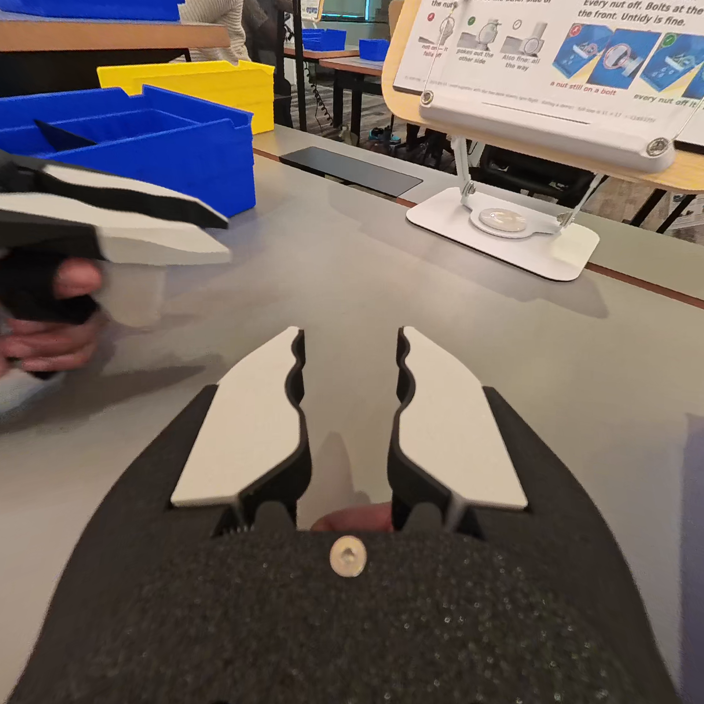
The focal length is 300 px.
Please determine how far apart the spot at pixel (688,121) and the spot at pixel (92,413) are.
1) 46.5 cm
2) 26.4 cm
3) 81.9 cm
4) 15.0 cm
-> 1
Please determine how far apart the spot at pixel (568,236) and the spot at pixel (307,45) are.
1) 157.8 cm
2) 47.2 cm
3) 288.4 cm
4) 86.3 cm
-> 3
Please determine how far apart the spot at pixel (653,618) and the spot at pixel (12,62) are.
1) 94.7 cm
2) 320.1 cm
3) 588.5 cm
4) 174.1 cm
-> 1
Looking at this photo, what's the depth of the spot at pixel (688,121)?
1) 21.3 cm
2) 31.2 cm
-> 1
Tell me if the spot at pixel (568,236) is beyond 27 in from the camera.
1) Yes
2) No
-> 2
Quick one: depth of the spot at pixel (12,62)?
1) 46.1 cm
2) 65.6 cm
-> 1
